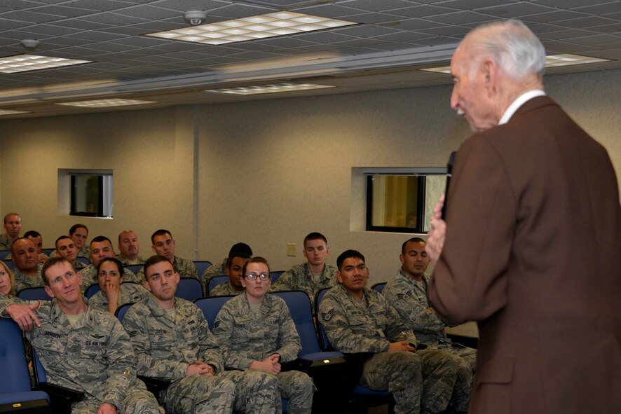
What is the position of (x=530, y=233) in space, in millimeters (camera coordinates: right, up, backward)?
(369, -45, -1306)

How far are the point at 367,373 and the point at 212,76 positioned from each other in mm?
3703

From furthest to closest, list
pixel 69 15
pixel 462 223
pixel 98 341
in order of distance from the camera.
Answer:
pixel 69 15 > pixel 98 341 > pixel 462 223

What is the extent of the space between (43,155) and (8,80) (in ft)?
15.5

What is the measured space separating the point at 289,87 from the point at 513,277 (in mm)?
7143

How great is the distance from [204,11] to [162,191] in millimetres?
6369

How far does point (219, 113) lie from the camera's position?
33.4 feet

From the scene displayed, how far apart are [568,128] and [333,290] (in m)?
4.19

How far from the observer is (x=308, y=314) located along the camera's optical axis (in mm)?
5430

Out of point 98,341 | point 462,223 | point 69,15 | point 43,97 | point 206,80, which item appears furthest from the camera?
point 43,97

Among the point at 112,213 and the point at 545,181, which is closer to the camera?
the point at 545,181

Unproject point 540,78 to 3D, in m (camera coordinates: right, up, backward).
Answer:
(0.42, 0.23, -1.43)

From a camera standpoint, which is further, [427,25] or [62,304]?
[427,25]

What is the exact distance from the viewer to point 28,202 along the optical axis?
13.1 meters

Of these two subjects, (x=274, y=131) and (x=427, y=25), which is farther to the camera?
(x=274, y=131)

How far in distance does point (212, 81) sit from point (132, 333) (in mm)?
3705

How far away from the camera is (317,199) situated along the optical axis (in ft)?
29.9

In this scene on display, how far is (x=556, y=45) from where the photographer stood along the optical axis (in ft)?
18.5

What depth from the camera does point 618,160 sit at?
265 inches

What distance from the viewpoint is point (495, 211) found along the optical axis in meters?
1.28

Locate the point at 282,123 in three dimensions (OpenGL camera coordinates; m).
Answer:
(-0.35, 1.02, -9.50)

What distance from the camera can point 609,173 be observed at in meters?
1.42

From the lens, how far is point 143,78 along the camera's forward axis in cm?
802
